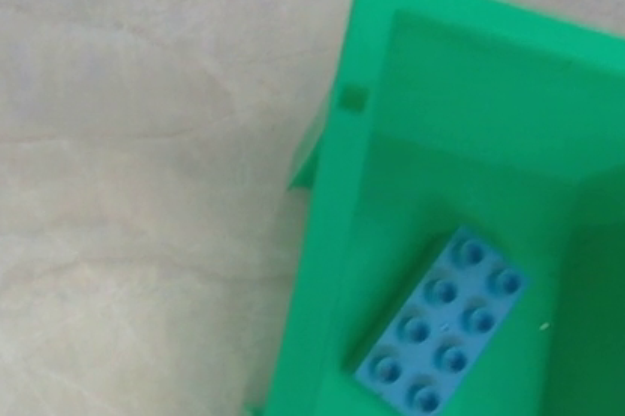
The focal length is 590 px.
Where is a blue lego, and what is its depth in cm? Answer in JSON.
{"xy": [423, 354], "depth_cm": 19.5}
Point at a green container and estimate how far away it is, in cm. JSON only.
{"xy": [610, 162], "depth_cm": 20.4}
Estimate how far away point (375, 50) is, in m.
0.141
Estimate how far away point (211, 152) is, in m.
0.214
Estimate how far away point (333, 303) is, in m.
0.136
